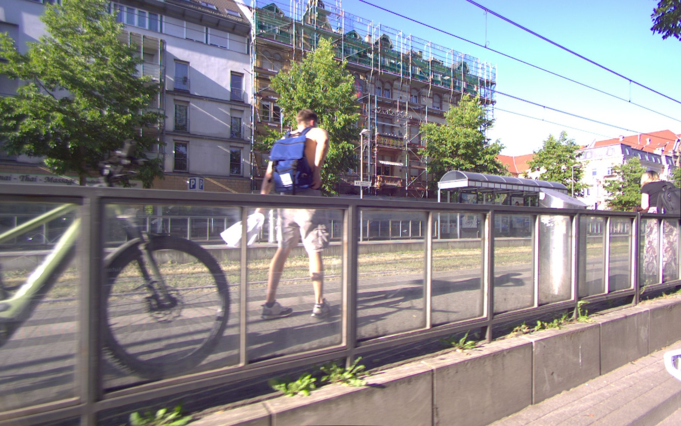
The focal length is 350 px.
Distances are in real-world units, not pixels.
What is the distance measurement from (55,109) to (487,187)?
21.4 metres

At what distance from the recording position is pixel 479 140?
29.3 m

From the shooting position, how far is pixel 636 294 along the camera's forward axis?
3830 millimetres

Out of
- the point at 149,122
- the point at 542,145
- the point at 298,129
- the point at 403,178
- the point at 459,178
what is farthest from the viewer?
the point at 542,145

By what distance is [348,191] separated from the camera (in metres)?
1.97

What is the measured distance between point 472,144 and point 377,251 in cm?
2397

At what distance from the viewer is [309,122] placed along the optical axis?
2839 mm

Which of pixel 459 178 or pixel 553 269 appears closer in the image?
pixel 553 269

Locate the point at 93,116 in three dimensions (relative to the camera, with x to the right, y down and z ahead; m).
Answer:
(-11.86, -4.55, 16.63)

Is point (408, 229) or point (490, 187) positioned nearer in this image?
point (408, 229)

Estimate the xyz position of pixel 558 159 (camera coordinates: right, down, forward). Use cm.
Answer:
(2513, -631, 4066)

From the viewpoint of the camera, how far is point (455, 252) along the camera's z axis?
11.5 metres

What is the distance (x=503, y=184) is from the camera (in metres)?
17.2

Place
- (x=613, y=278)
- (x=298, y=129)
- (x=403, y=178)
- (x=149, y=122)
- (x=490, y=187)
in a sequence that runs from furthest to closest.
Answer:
(x=403, y=178) > (x=149, y=122) > (x=490, y=187) > (x=613, y=278) > (x=298, y=129)

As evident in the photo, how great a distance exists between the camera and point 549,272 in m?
3.58

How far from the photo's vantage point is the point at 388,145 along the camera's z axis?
32.9 m

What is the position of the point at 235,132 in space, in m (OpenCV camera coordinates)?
(-8.25, -6.08, 26.83)

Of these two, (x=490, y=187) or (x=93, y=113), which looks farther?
(x=490, y=187)

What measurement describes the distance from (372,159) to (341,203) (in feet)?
104

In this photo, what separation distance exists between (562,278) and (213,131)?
1034 inches

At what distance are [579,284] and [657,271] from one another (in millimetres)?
1676

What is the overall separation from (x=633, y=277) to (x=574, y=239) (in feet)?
3.70

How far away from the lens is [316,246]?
292 centimetres
